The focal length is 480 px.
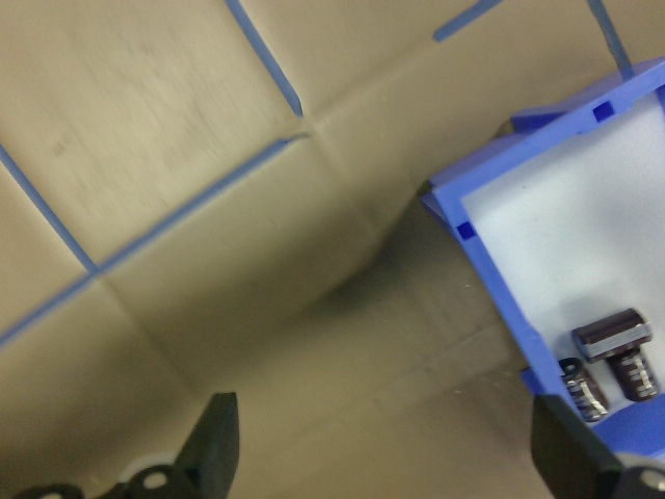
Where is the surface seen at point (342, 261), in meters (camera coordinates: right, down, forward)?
(0.005, 0.010, 0.434)

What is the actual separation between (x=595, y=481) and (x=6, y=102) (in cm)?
49.3

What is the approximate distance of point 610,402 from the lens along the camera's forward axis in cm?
44.1

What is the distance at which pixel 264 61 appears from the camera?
1.305 ft

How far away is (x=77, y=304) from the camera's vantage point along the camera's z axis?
451 mm

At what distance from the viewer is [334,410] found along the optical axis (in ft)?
1.53

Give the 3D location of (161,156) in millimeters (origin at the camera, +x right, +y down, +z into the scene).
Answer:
(-153, -81, 419)

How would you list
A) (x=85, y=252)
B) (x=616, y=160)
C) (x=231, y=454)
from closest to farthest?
(x=231, y=454) → (x=616, y=160) → (x=85, y=252)

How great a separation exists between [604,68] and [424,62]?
14.6cm

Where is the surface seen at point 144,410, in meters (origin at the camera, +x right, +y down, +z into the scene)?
(-0.189, 0.158, 0.474)

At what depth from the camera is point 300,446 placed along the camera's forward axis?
0.48 meters

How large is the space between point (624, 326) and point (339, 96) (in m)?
0.31

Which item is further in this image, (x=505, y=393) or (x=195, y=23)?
(x=505, y=393)

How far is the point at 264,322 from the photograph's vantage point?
449 mm

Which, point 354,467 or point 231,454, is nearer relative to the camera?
point 231,454

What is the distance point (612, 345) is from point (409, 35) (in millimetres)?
308

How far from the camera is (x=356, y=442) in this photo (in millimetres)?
472

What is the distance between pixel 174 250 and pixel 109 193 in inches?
2.93

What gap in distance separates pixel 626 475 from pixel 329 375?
0.37 meters

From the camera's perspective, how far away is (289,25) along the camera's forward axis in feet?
1.28

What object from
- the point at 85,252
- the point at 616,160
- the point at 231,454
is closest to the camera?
the point at 231,454

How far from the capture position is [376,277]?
0.44m
